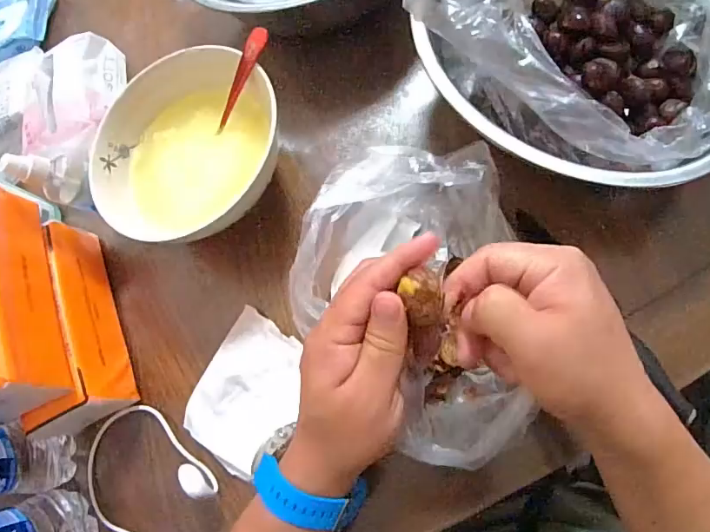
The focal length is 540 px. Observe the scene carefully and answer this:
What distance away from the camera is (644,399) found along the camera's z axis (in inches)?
9.38

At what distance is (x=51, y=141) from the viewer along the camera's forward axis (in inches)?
16.63

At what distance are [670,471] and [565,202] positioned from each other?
218 mm

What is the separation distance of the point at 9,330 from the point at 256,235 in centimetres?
21.0

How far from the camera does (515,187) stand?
15.53 inches

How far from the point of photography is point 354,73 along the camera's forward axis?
45.1 centimetres

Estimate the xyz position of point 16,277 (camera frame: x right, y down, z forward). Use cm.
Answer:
(-24.2, 0.0, 32.7)

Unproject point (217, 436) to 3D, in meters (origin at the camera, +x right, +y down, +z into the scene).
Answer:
(-0.110, 0.131, 0.394)

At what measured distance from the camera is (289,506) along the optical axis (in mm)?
290

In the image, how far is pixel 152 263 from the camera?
1.476 ft

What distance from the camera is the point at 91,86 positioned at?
431 mm

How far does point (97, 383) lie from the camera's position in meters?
0.365

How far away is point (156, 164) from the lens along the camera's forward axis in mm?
401

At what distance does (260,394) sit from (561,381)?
0.237 metres

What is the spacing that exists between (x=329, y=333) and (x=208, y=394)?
0.544 feet

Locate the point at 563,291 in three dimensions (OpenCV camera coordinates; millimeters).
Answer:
(101, 11, 245)
